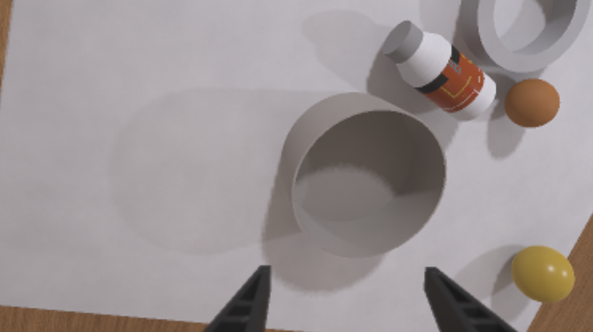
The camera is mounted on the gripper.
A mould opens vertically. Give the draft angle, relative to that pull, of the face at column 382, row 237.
2 degrees
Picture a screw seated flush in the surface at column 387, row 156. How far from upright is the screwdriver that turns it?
0 degrees
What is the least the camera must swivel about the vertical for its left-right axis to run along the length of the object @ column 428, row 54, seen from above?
35 degrees
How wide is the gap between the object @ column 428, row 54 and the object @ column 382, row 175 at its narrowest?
0.02 metres
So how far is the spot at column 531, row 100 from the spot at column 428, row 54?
0.11 metres
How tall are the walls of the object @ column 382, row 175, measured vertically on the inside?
0.05 metres
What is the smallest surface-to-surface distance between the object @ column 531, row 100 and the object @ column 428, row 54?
0.03 metres
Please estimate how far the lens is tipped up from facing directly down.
26 degrees
